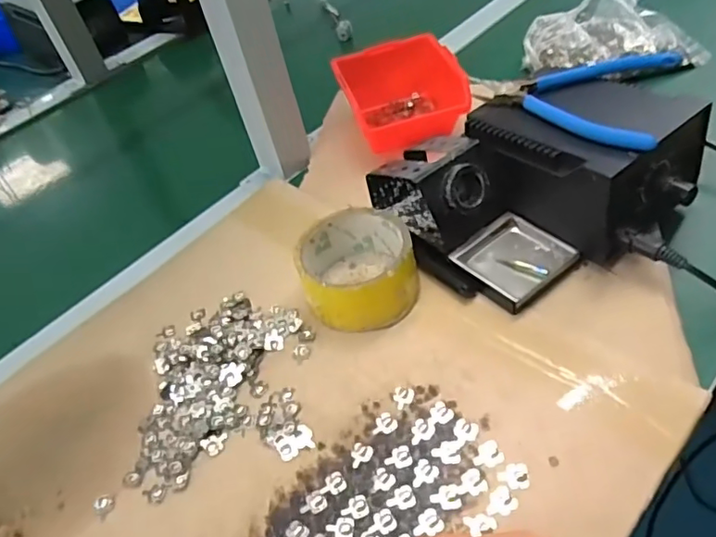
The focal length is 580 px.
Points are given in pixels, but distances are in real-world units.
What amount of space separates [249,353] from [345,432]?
0.324 ft

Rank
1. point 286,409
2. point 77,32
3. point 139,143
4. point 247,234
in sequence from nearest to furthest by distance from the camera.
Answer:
point 286,409, point 247,234, point 77,32, point 139,143

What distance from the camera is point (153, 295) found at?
49.5 cm

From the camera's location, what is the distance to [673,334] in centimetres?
37.6

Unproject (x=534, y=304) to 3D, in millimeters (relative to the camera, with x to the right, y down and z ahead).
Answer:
(128, 26, 419)

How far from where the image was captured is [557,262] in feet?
1.41

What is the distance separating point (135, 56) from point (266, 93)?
0.49 meters

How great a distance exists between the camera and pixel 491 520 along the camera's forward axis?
1.053 feet

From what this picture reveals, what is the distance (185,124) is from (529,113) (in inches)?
29.52

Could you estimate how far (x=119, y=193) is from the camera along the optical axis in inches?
37.15

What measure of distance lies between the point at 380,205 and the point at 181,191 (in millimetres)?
634

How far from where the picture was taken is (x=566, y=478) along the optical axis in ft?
1.08

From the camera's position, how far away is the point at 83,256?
901 mm

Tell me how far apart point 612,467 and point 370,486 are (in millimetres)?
140

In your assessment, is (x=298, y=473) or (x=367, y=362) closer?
(x=298, y=473)

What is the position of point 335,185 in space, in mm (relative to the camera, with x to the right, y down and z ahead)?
(-21, -79, 550)

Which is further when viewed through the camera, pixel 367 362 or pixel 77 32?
pixel 77 32

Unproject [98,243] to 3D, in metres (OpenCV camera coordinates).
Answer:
(-0.413, -0.041, 0.918)

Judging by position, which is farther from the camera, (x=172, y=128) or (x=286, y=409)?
(x=172, y=128)

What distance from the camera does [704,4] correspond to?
3.296 ft

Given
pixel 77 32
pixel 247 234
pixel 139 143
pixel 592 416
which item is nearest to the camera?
pixel 592 416

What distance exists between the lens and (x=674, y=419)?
1.110ft

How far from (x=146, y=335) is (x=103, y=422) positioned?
0.08m
